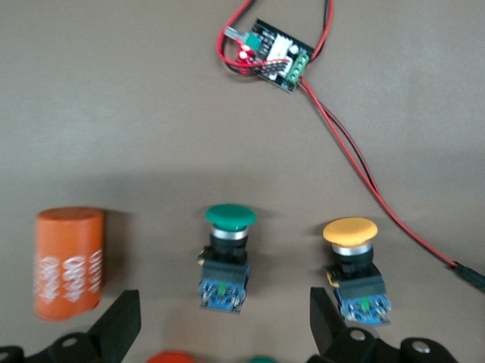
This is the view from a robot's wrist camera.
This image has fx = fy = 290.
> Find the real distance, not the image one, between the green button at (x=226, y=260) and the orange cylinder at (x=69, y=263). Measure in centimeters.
11.9 centimeters
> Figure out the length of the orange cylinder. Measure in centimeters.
8.7 centimeters
